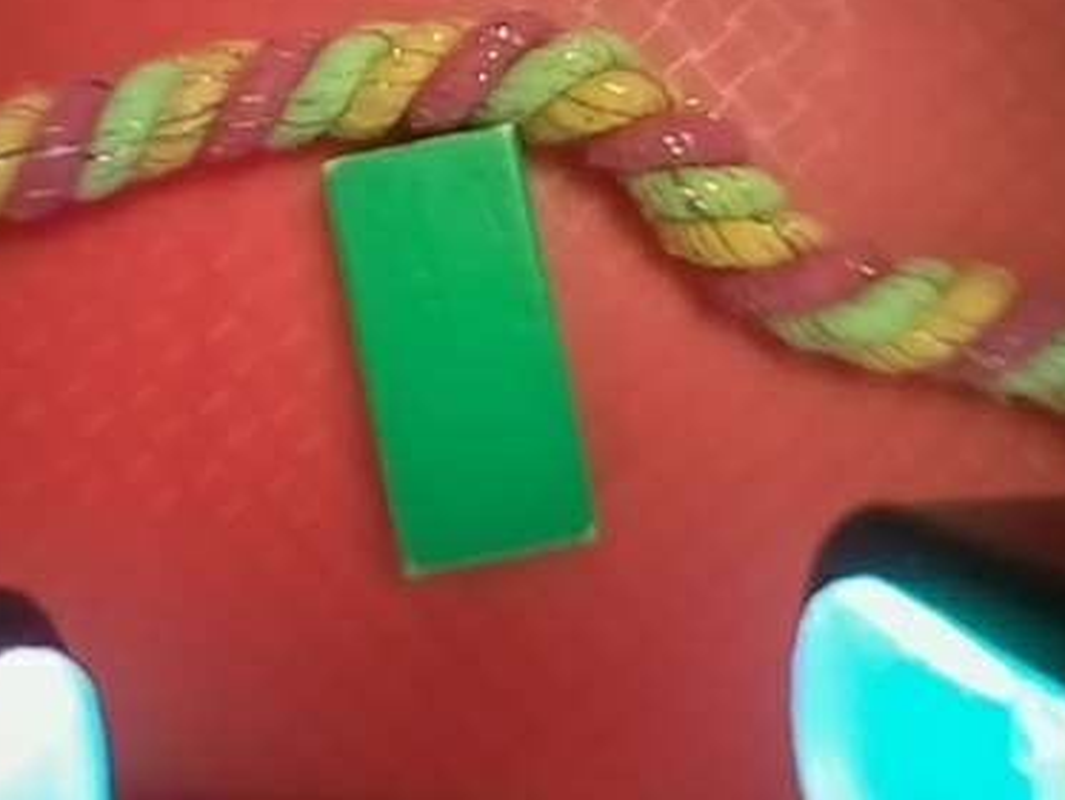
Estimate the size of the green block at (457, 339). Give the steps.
Physical span ≈ 5.9 cm
Endpoints: (418, 145), (502, 556)
Apparent span = sqrt((502 - 418)^2 + (556 - 145)^2) = 419 px
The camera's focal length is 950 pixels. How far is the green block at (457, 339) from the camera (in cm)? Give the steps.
Distance from the camera = focal length * physical span / apparent span = 950 * 5.9 / 419 = 13.4 cm
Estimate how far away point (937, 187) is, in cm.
14.9
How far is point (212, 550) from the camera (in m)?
0.145
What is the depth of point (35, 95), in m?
0.136
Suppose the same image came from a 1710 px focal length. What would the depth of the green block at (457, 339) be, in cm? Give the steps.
Distance from the camera = focal length * physical span / apparent span = 1710 * 5.9 / 419 = 24.1 cm
